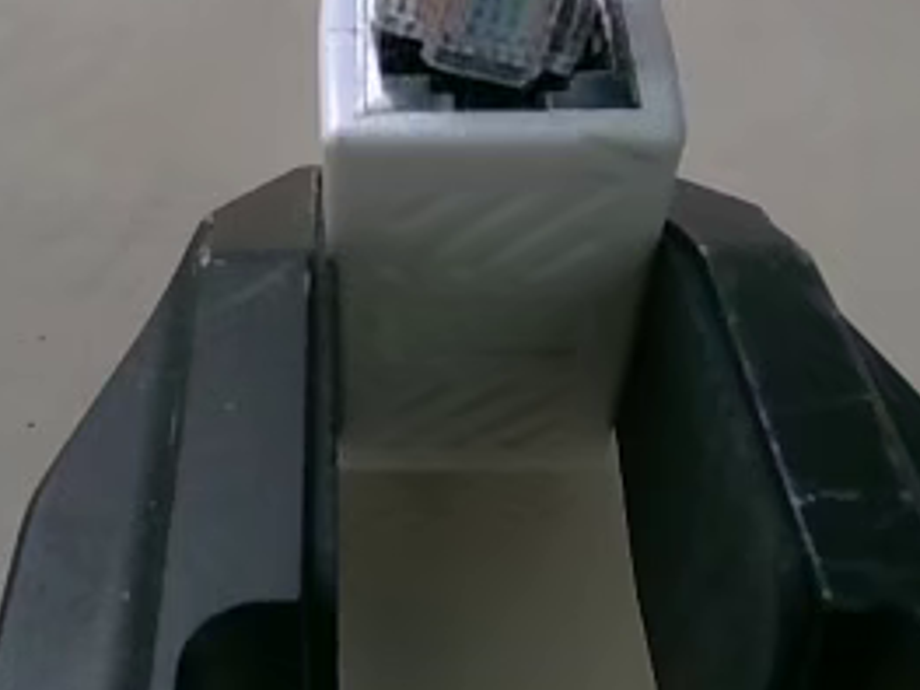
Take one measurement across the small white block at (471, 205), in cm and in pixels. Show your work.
True span ≈ 2.0 cm
Edges: (324, 207), (667, 203)
Apparent span = √((667 - 324)² + (207 - 203)²) = 343 px
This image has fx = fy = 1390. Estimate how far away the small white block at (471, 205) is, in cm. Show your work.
Depth = focal length · true span / apparent span = 1390 · 2.0 / 343 = 8.1 cm
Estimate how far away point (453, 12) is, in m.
0.079
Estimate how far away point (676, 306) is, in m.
0.080
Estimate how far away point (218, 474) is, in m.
0.066
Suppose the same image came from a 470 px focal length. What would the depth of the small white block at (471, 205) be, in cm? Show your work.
Depth = focal length · true span / apparent span = 470 · 2.0 / 343 = 2.7 cm
